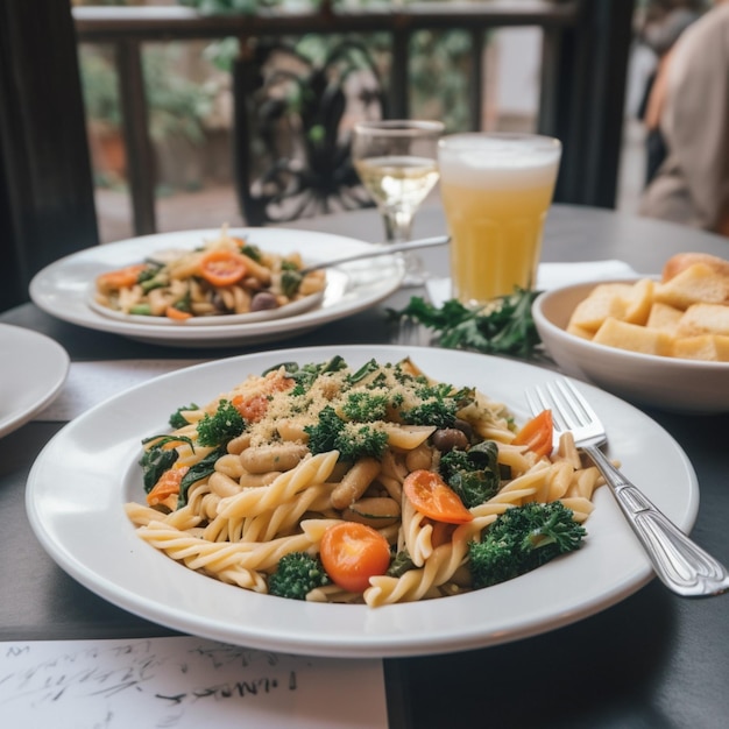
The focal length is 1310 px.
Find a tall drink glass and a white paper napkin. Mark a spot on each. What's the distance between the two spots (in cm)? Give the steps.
Tall drink glass: at (495, 209), depth ≈ 87.5 cm
White paper napkin: at (549, 276), depth ≈ 92.4 cm
Difference in the image plane ≈ 6.0 cm
Depth difference = 92.4 − 87.5 = 4.9 cm
Straight-line distance = √(difference in the image plane² + depth difference²) = √(6.0² + 4.9²) = 7.7 cm
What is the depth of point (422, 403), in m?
0.59
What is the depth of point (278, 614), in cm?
48.8
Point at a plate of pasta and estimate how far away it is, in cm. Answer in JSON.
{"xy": [348, 495], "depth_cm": 55.4}
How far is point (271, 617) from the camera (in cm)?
48.5
